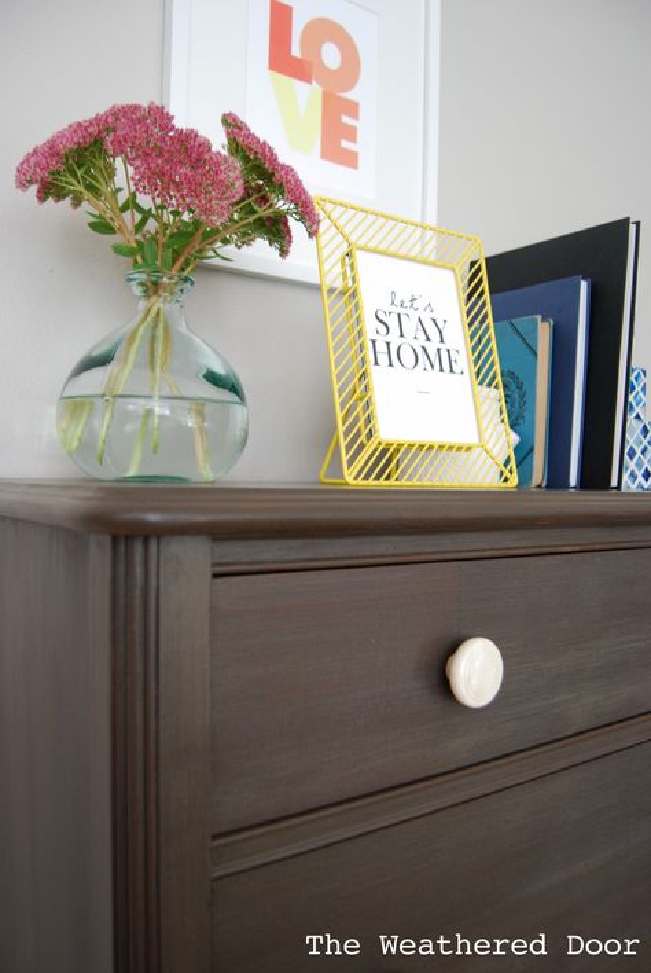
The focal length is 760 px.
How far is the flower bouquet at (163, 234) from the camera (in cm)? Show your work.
Endpoints: (156, 104), (156, 480)
Real size: about 35.6 cm
Size in the image = 480 - 104 = 376 px
Depth = focal length * real size / size in the image = 760 * 35.6 / 376 = 72.0 cm
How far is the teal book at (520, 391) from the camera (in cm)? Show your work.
Endpoints: (522, 317), (522, 487)
Real size: about 21.2 cm
Size in the image = 487 - 317 = 170 px
Depth = focal length * real size / size in the image = 760 * 21.2 / 170 = 94.8 cm
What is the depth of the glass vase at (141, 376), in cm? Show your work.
Endpoints: (143, 273), (143, 480)
Real size: about 19.6 cm
Size in the image = 480 - 273 = 207 px
Depth = focal length * real size / size in the image = 760 * 19.6 / 207 = 72.0 cm
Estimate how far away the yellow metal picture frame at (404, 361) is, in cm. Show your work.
Endpoints: (415, 221), (415, 488)
Real size: about 30.0 cm
Size in the image = 488 - 221 = 267 px
Depth = focal length * real size / size in the image = 760 * 30.0 / 267 = 85.4 cm
